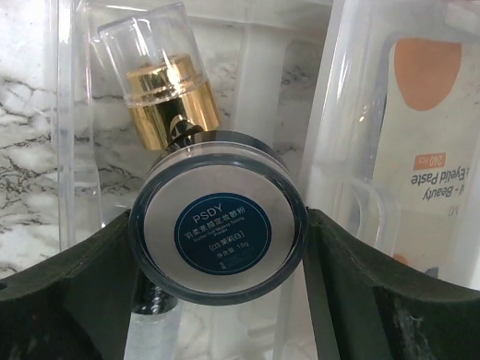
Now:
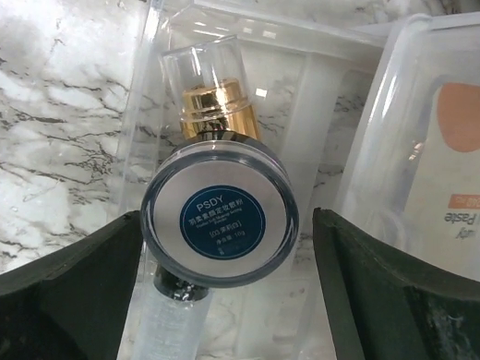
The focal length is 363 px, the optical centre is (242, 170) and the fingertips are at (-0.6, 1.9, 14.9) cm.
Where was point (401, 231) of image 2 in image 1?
[376, 200]
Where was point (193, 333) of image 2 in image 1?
[166, 349]
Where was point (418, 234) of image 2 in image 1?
[391, 199]
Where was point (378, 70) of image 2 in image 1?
[330, 31]
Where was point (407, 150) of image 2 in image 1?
[369, 113]
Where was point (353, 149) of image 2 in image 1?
[311, 120]
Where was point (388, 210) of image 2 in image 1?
[358, 181]
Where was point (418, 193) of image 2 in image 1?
[384, 158]
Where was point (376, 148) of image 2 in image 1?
[337, 115]
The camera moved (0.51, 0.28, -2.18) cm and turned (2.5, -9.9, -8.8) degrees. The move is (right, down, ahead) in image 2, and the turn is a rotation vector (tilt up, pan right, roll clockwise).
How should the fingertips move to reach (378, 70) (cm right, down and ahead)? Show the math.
Match in image 1: (330, 31)
Lens distortion: small
With the camera's turn undone = (330, 31) rotated by (-2.5, 9.9, 8.8) degrees = (418, 61)
Disparity in x = 418 - 378 = 40 px
Pixels from centre = 418 - 242 = 176 px
Depth = (focal length · move right - pixels from centre · move ahead) / disparity = (363 · 0.51 - 176 · (-2.18)) / 40 = (185.13 - (-383.68)) / 40 = 568.81 / 40 = 14.2 cm
Right of the camera = (x - centre x) · depth / focal length = (378 - 242) · 14.2 / 363 = 5.3 cm
Down from the camera = (y - centre y) · depth / focal length = (70 - 170) · 14.2 / 363 = -3.9 cm
From the fingertips = (right, down, depth) - fingertips = (5.3, -3.9, 14.2) - (-0.6, 1.9, 14.9) = (5.9, -5.8, -0.7) cm
Would closing now pinch that exact spot? no
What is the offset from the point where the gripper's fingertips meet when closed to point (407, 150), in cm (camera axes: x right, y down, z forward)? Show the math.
Match in image 1: (369, 113)
Lens distortion: small
With the camera's turn undone = (369, 113) rotated by (-2.5, 9.9, 8.8) degrees = (450, 152)
Disparity in x = 450 - 407 = 43 px
Pixels from centre = 450 - 242 = 208 px
Depth = (focal length · move right - pixels from centre · move ahead) / disparity = (363 · 0.51 - 208 · (-2.18)) / 43 = (185.13 - (-453.44)) / 43 = 638.57 / 43 = 14.9 cm
Right of the camera = (x - centre x) · depth / focal length = (407 - 242) · 14.9 / 363 = 6.8 cm
Down from the camera = (y - centre y) · depth / focal length = (150 - 170) · 14.9 / 363 = -0.8 cm
From the fingertips = (right, down, depth) - fingertips = (6.8, -0.8, 14.9) - (-0.6, 1.9, 14.9) = (7.4, -2.7, 0.0) cm
Would closing now pinch that exact spot? no
